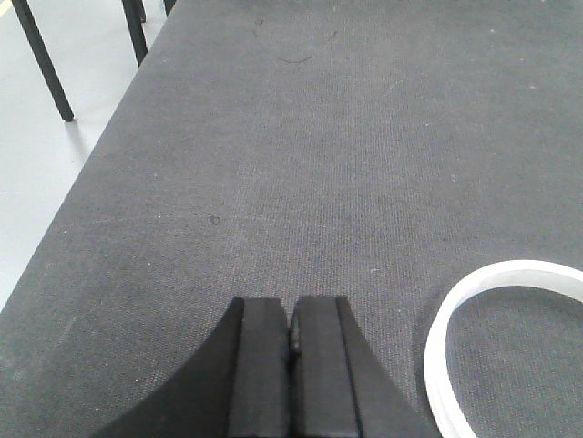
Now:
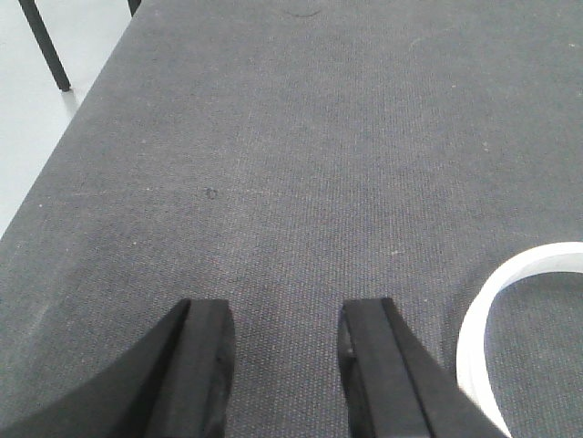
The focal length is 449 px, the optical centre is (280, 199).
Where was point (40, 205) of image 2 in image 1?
[65, 231]
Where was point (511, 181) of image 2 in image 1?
[475, 208]
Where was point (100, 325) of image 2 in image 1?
[121, 334]
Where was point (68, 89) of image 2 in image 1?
[72, 120]
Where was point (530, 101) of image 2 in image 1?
[494, 138]
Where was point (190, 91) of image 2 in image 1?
[195, 130]
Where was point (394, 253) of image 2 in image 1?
[373, 270]
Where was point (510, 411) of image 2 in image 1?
[469, 402]
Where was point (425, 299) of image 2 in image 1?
[399, 310]
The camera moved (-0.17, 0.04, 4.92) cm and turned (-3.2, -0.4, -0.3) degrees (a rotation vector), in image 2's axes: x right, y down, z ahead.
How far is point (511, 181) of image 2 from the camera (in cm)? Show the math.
Same point in image 1: (475, 208)
Lens distortion: small
With the camera's turn undone = (475, 208) rotated by (3.2, 0.4, 0.3) degrees = (479, 184)
Disparity in x = 479 - 511 = -32 px
Pixels from centre = 479 - 280 = 199 px
Depth = (focal length * move right - pixels from centre * move ahead) / disparity = (449 * (-0.17) - 199 * 4.92) / (-32) = (-76.33 - 979.08) / (-32) = -1055.41 / (-32) = 33.0 cm
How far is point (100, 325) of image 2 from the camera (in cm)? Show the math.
Same point in image 1: (121, 334)
Lens distortion: small
With the camera's turn undone = (121, 334) rotated by (3.2, 0.4, 0.3) degrees = (126, 306)
Disparity in x = 126 - 100 = 26 px
Pixels from centre = 126 - 280 = -154 px
Depth = (focal length * move right - pixels from centre * move ahead) / disparity = (449 * (-0.17) - (-154) * 4.92) / 26 = (-76.33 - (-757.68)) / 26 = 681.35 / 26 = 26.2 cm
